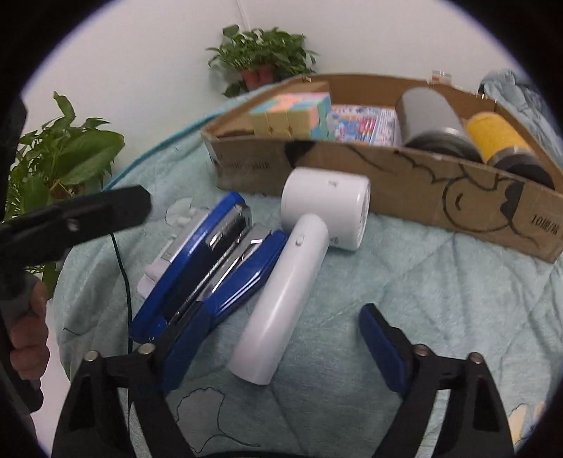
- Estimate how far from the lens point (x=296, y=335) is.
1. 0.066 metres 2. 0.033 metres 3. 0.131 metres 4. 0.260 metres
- 3
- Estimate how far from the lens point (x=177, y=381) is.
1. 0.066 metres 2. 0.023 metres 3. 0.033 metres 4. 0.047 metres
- 1
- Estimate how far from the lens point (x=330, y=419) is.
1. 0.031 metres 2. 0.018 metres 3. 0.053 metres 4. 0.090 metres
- 4
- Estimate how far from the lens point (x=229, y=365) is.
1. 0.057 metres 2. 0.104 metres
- 2
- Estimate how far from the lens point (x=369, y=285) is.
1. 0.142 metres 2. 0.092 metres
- 1
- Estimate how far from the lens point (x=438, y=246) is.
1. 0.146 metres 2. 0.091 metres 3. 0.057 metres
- 1
